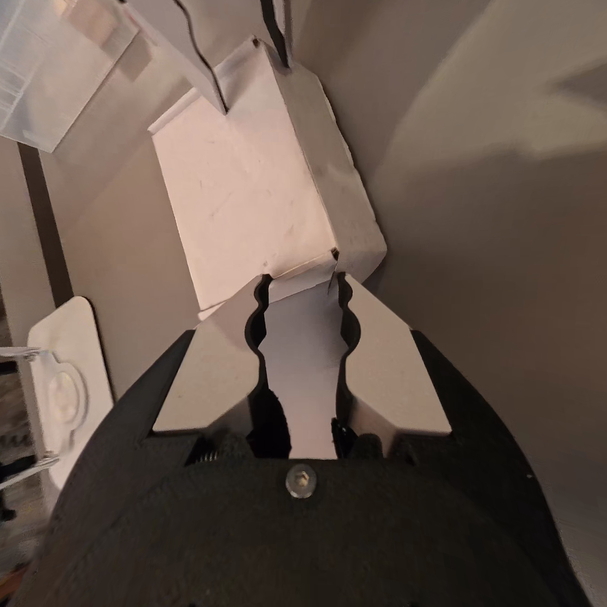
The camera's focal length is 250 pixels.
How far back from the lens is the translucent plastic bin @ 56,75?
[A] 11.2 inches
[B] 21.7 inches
[A] 11.2 inches
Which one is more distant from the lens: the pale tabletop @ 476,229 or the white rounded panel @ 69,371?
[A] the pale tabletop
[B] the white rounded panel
[B] the white rounded panel
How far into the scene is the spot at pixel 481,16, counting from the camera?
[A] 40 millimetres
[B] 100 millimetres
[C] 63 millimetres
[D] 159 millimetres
[D] 159 millimetres
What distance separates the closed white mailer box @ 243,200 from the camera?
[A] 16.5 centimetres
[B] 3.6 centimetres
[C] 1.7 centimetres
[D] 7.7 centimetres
[A] 16.5 centimetres
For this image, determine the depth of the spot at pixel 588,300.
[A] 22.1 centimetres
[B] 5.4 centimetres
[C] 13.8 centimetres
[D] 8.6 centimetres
[C] 13.8 centimetres
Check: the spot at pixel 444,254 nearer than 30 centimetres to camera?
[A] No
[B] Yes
[B] Yes
